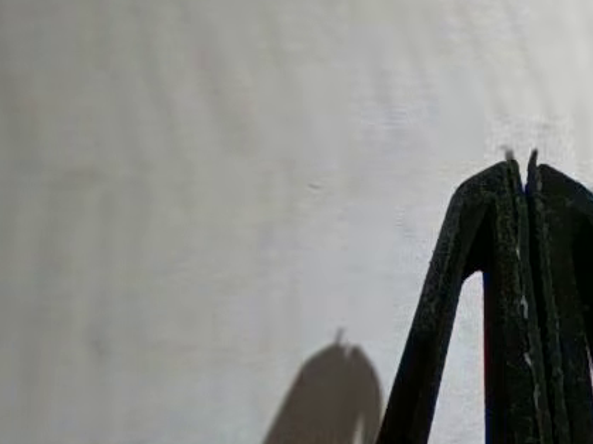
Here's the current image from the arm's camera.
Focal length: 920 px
the spot at (21, 427) z-depth (centimeters): 23
closer to camera (the spot at (471, 217) vs the tabletop at (128, 133)): spot at (471, 217)
straight-line distance the spot at (471, 217) to the tabletop at (128, 133) (centimeters): 16
the spot at (293, 238) distance from lens (centimeters): 25
the spot at (142, 430) camera distance (centimeters): 23
distance the spot at (367, 398) to the spot at (293, 238) (centimeters): 5
